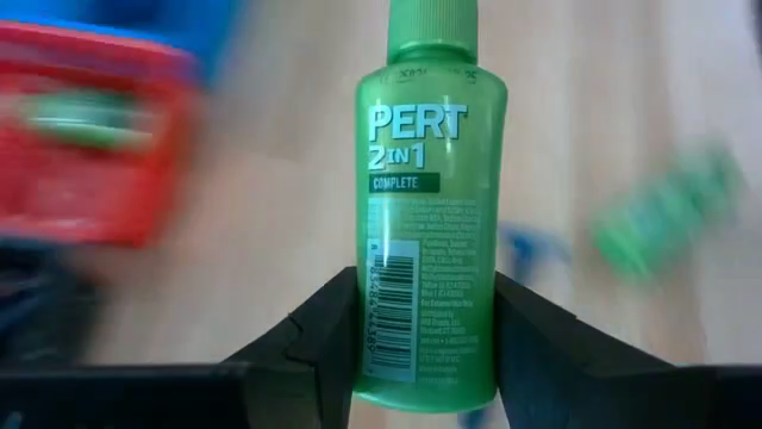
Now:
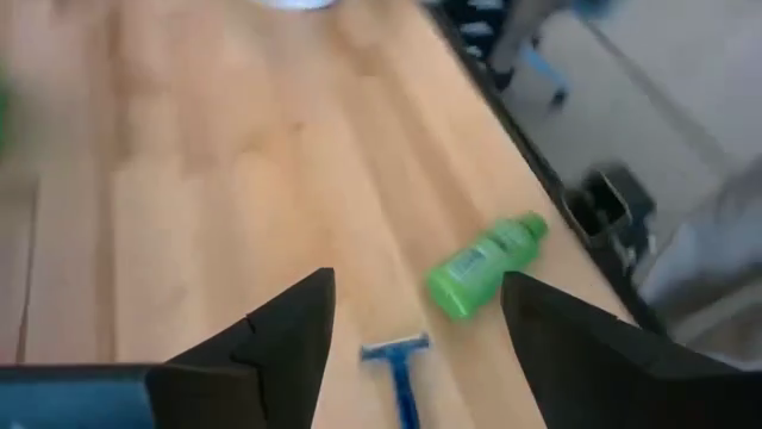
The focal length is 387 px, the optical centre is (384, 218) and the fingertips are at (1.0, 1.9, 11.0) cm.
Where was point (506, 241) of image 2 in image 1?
[698, 190]
